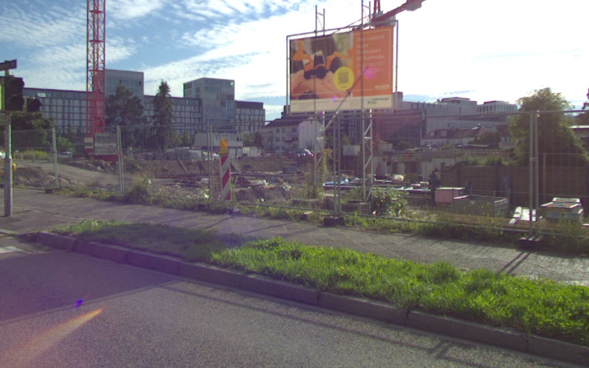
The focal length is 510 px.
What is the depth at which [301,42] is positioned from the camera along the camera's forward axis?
13.3 metres

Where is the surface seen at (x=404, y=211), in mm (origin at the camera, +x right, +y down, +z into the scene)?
(2930, 695, 14111)

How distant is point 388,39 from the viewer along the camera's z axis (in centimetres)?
1199

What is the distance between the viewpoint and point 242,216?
1089 cm

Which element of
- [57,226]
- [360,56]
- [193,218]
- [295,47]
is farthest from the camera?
[295,47]

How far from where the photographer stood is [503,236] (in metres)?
8.35

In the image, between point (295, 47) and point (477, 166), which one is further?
point (477, 166)

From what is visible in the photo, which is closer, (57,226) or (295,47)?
(57,226)

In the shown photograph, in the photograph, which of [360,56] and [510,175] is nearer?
[360,56]

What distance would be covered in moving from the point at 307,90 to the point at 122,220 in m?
5.88

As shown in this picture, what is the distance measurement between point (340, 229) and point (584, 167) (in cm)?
3501

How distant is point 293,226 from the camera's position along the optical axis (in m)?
9.58

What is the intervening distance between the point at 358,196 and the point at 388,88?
2.64 m

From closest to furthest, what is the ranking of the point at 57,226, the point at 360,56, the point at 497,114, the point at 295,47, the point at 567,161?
the point at 497,114
the point at 57,226
the point at 360,56
the point at 295,47
the point at 567,161

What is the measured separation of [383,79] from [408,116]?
3.41 meters

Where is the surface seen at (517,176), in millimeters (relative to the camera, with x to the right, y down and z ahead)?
(17140, -587, 40697)

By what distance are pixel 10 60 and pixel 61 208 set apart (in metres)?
3.56

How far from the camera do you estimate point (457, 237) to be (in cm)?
859

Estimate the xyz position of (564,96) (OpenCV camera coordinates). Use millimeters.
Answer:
(21002, -6722, 41162)

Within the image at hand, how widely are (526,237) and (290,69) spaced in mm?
7452

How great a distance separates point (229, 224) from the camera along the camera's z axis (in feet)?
32.2

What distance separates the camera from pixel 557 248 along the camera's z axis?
306 inches

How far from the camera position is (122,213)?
11169mm
